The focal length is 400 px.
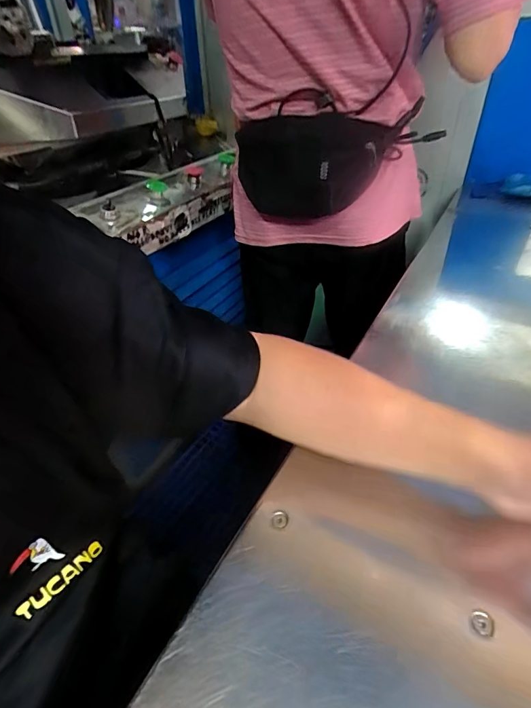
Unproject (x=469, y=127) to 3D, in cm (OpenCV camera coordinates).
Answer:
(43.4, -48.0, 85.8)

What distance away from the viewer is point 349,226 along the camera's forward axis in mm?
732

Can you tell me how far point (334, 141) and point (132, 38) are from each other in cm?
63.3

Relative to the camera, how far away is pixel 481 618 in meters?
0.275

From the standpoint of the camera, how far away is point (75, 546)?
0.280 metres

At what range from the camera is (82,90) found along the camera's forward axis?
0.832 metres

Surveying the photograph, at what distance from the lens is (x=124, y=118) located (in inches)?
39.02

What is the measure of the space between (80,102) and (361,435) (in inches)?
35.27

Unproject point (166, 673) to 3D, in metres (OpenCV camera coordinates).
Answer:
(-0.063, 0.202, 0.252)

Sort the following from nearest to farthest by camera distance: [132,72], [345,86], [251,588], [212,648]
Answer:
[212,648], [251,588], [345,86], [132,72]

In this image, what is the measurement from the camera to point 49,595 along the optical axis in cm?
26.3

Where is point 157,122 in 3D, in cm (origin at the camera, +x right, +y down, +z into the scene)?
(-25.7, -55.0, 96.0)

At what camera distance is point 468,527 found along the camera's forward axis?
0.353 meters

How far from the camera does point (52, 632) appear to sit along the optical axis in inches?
10.46

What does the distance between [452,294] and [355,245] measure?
590 millimetres

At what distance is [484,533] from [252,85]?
0.733 m

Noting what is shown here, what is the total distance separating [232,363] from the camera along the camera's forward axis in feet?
1.018

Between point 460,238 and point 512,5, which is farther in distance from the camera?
point 460,238

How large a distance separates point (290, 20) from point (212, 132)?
129.4 centimetres

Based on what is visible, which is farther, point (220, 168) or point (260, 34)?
point (220, 168)

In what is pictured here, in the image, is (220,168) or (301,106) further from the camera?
(220,168)

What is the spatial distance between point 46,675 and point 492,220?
43.48 inches

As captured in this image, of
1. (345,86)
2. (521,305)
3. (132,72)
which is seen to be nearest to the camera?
(345,86)
